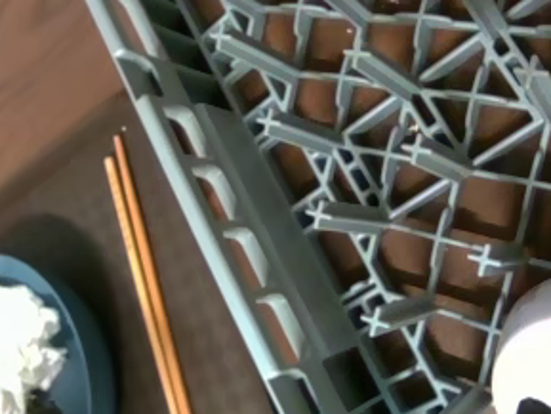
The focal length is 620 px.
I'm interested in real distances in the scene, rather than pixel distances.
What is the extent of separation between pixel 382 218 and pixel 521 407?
9.51 inches

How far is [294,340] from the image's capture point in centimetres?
30.3

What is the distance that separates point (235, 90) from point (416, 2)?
0.124 metres

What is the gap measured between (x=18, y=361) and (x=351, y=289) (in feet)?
0.916

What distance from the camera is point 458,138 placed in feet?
1.088

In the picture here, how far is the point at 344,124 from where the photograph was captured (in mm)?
361

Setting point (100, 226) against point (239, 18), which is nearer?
point (239, 18)

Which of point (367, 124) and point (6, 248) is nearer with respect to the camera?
point (367, 124)

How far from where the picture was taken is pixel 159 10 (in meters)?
0.401

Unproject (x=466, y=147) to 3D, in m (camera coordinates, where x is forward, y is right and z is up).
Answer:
(0.326, 0.100, 0.031)

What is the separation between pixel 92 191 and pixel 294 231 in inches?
7.41

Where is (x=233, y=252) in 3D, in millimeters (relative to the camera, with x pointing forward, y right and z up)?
(301, -20, -22)

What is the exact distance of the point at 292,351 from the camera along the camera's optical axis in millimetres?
297

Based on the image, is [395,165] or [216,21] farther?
[216,21]

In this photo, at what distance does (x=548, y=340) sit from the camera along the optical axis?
214 millimetres

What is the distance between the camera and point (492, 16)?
0.300m

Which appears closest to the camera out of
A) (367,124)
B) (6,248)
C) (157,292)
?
(367,124)

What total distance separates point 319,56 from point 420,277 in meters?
0.145

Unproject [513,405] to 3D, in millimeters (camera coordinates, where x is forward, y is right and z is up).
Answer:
(219, 86, -71)

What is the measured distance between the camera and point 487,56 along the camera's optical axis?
31.8 centimetres

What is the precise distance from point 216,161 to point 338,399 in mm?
141

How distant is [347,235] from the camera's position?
35.9 cm

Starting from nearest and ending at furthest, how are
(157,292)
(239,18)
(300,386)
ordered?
(300,386) → (239,18) → (157,292)
